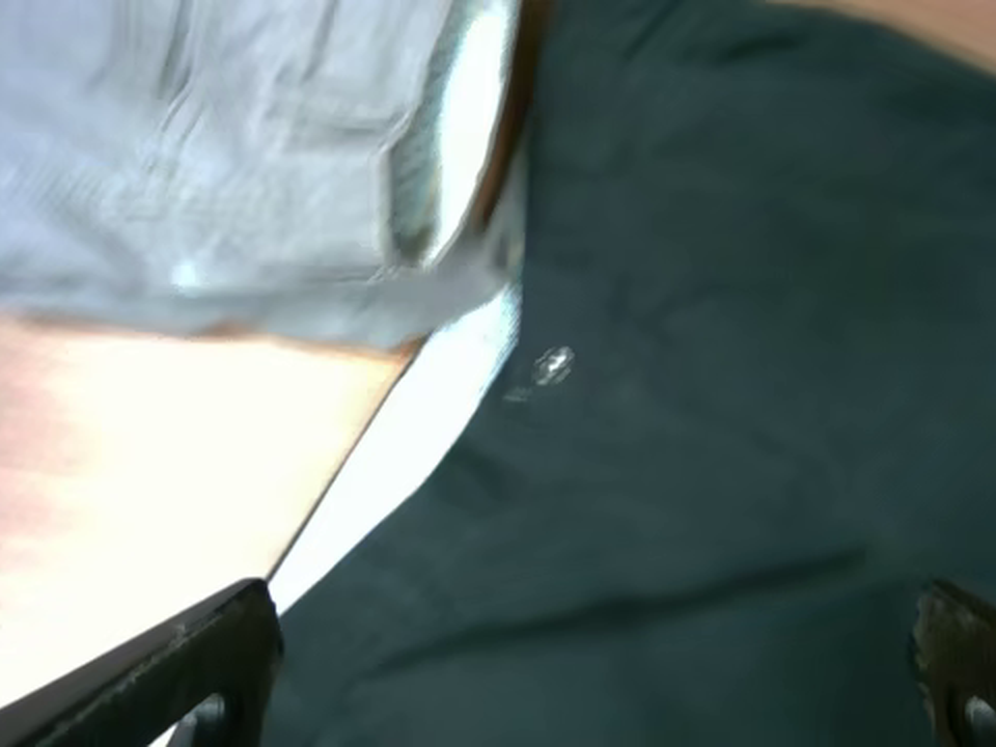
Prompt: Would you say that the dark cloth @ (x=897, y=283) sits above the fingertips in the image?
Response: Yes.

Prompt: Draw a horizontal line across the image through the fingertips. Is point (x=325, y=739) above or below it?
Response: In the image, point (x=325, y=739) is below the fingertips.

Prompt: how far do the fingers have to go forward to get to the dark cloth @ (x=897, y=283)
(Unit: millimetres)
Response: 285 mm in the pointing direction.

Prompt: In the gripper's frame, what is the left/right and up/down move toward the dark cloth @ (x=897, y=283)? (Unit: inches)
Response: The in-plane displacement from the gripper axis to the dark cloth @ (x=897, y=283) amounts to 6.4 in right and 1.8 in down.

